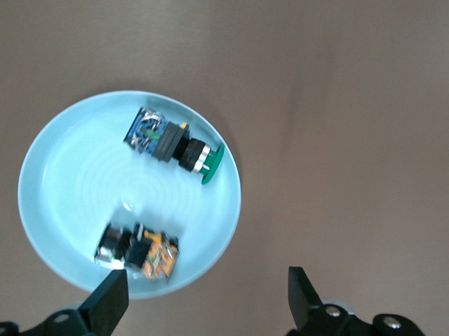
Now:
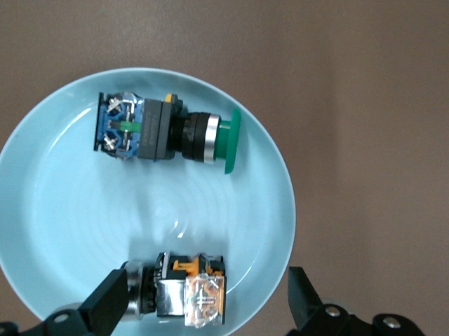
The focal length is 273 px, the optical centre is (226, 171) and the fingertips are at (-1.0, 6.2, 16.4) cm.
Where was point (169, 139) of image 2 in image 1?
[175, 151]
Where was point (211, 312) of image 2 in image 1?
[159, 271]
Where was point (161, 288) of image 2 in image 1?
[133, 245]
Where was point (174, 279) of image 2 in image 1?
[144, 243]
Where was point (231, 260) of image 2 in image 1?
[183, 241]
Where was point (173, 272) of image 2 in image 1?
[144, 238]
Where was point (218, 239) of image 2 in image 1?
[178, 225]
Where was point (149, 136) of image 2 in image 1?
[163, 145]
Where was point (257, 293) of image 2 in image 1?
[193, 269]
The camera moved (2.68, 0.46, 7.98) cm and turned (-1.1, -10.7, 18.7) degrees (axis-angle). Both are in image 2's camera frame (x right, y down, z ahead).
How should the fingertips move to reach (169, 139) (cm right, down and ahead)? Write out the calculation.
Match in image 1: (175, 151)
Lens distortion: small
Without the rotation = (175, 151) rotated by (1.1, 10.7, -18.7) degrees = (221, 155)
Shift in x = 221 - 169 = 52 px
Pixels from centre = 221 - 226 = -5 px
Depth = (focal length * move right - pixels from centre * move ahead) / shift = (273 * 2.68 - (-5) * 7.98) / 52 = (731.64 - (-39.9)) / 52 = 771.54 / 52 = 14.8 cm
Right of the camera = (x - centre x) * depth / focal length = (169 - 226) * 14.8 / 273 = -3.1 cm
Down from the camera = (y - centre y) * depth / focal length = (139 - 171) * 14.8 / 273 = -1.7 cm
From the fingertips = (right, down, depth) - fingertips = (-3.1, -1.7, 14.8) - (-1.0, 6.2, 16.4) = (-2.1, -7.9, -1.6) cm
If I closed now, would that point be between the fingertips? no
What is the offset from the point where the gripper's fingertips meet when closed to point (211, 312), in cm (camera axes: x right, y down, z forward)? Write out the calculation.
Match in image 1: (159, 271)
Lens distortion: small
Without the rotation = (159, 271) rotated by (1.1, 10.7, -18.7) degrees = (244, 271)
Shift in y = 271 - 312 = -41 px
Pixels from centre = 271 - 171 = 100 px
Depth = (focal length * move down - pixels from centre * move ahead) / shift = (273 * 0.46 - 100 * 7.98) / (-41) = (125.58 - 798) / (-41) = -672.42 / (-41) = 16.4 cm
Right of the camera = (x - centre x) * depth / focal length = (211 - 226) * 16.4 / 273 = -0.9 cm
Down from the camera = (y - centre y) * depth / focal length = (312 - 171) * 16.4 / 273 = 8.5 cm
From the fingertips = (right, down, depth) - fingertips = (-0.9, 8.5, 16.4) - (-1.0, 6.2, 16.4) = (0.1, 2.3, 0.0) cm
If I closed now, would that point be between the fingertips? no
